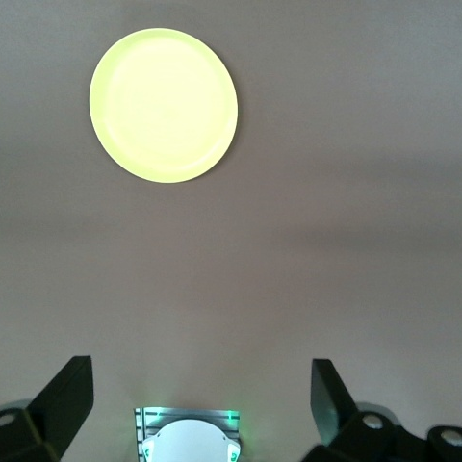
Prompt: Is the yellow plate seen at [163, 95] right of the gripper or left of it?
Response: left

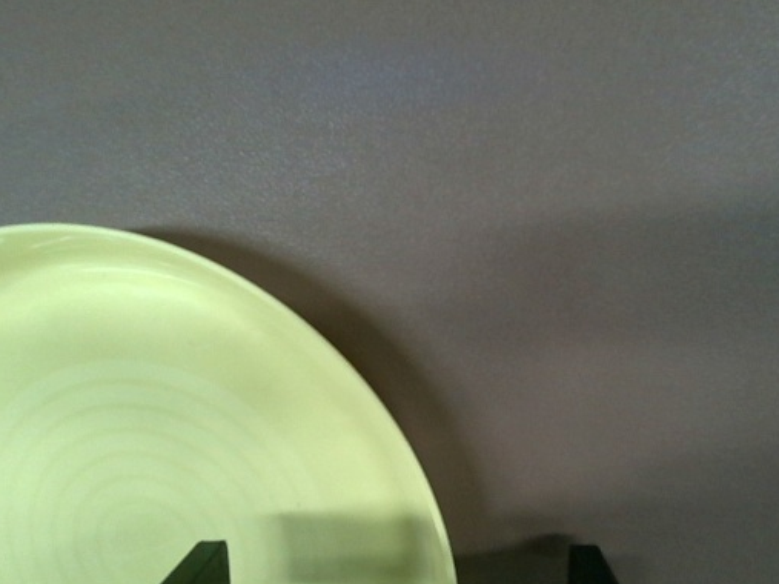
Prompt: Is the yellow plate seen at [145, 408] right of the gripper or left of it?
Response: left

